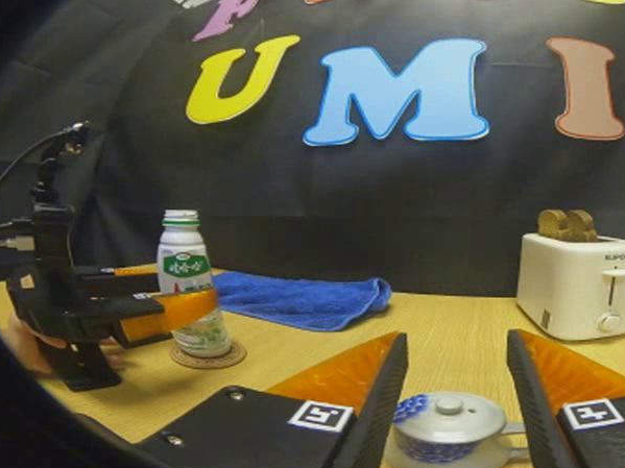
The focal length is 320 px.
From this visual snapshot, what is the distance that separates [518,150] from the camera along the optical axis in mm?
468

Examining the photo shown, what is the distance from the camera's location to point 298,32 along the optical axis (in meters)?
0.667

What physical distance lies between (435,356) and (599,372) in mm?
302

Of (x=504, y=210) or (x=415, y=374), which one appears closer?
(x=415, y=374)

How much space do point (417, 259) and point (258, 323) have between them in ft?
1.095

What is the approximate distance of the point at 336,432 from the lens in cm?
6.6

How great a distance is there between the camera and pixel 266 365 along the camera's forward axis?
0.349 metres

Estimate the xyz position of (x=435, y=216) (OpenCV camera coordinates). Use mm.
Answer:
(229, -38, 558)

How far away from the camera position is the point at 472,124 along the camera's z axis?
1.648 feet

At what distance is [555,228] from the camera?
0.362 meters

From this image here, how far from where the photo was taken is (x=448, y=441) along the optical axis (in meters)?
0.118

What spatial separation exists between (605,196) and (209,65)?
1131mm

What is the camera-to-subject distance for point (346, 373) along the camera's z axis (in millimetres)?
109

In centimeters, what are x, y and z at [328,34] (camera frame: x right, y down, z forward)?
(-2.4, -54.8, 62.9)

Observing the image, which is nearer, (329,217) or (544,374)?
(544,374)

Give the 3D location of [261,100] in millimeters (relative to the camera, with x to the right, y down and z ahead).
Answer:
(-162, -369, 725)

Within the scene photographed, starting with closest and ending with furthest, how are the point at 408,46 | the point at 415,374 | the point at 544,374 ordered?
1. the point at 544,374
2. the point at 415,374
3. the point at 408,46

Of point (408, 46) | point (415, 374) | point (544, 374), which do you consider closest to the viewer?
point (544, 374)

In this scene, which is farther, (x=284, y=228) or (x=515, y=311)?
(x=284, y=228)

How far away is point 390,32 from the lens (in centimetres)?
55.7

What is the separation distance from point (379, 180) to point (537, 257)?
34.1 centimetres

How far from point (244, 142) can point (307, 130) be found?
0.187m

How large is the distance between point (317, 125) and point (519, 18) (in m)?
0.539
